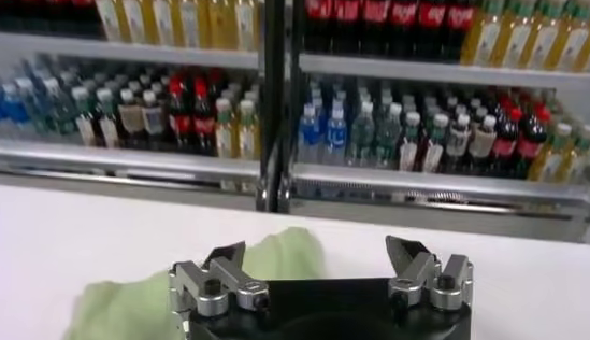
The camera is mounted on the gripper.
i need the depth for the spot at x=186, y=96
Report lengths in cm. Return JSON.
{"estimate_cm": 105.0}
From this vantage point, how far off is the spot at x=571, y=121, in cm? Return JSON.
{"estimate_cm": 99.4}
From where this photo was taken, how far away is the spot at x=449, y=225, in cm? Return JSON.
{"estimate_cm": 106.2}
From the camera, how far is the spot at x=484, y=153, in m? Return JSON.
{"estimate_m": 1.011}
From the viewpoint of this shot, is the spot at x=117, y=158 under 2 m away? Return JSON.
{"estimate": true}
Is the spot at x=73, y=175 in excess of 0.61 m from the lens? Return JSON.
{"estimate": true}
